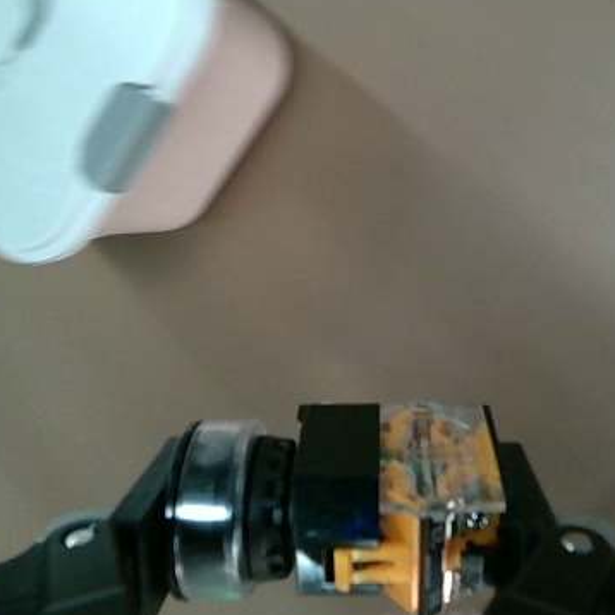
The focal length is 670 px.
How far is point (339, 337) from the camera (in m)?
0.502
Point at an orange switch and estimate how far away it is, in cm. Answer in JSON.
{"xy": [399, 502], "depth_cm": 12.4}
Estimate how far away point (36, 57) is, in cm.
39.8
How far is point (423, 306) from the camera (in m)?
0.479
